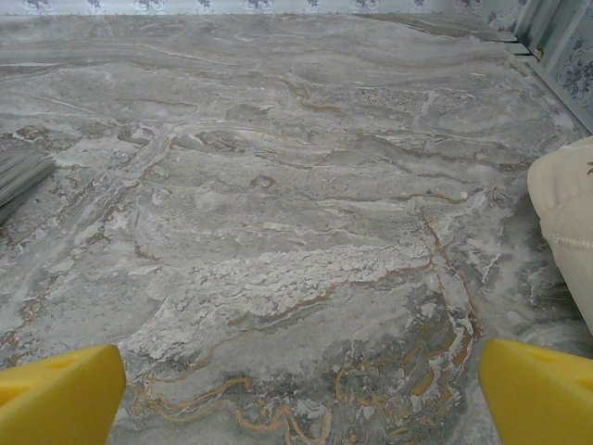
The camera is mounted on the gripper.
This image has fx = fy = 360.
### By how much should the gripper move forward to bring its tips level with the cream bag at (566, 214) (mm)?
I'd say 80 mm.

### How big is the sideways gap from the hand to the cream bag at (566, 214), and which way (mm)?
122 mm to the right, roughly.

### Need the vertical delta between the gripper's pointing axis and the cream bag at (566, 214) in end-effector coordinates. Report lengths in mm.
I'd say 5 mm up.

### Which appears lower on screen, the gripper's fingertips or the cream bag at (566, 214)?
In the photo, the gripper's fingertips appear lower than the cream bag at (566, 214).

